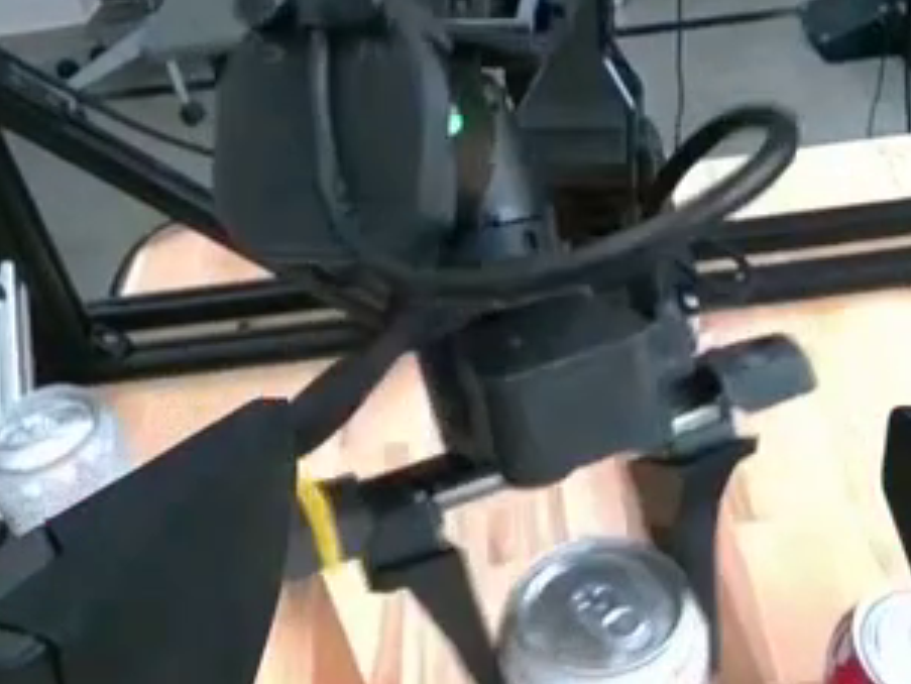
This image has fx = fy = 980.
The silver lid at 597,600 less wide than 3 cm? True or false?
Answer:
False
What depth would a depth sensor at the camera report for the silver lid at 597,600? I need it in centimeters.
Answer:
Looks like 30.1 cm.
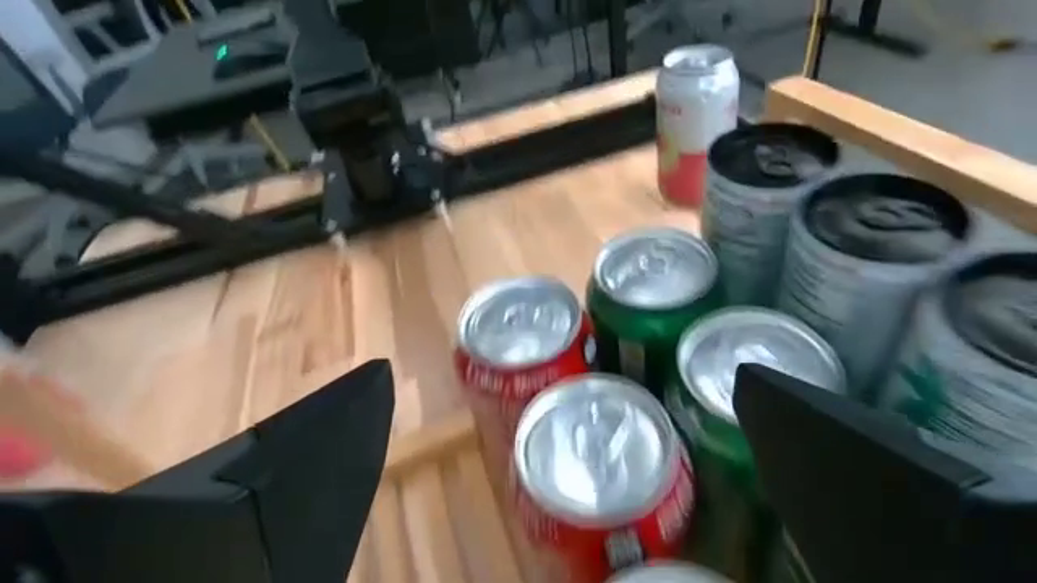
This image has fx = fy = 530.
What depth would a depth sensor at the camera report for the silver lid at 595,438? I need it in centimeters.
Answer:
Looks like 17.6 cm.
